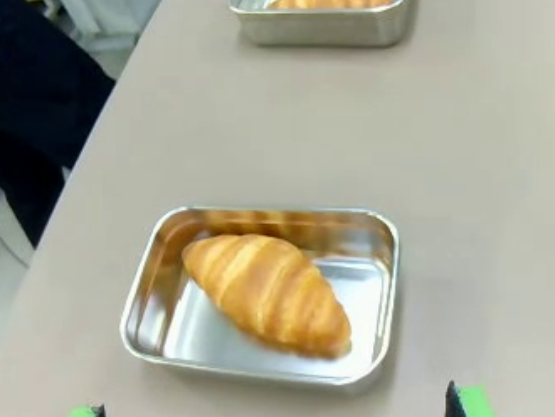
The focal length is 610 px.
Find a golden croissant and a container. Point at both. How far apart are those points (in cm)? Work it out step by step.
Golden croissant: at (258, 278), depth ≈ 42.2 cm
Container: at (172, 325), depth ≈ 46.6 cm
Gap in the image plane ≈ 7.8 cm
Depth gap = 46.6 − 42.2 = 4.4 cm
Total distance = √(gap in the image plane² + depth gap²) = √(7.8² + 4.4²) = 9.0 cm
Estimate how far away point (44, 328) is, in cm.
49.9
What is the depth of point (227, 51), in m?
0.638
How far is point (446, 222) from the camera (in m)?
0.459
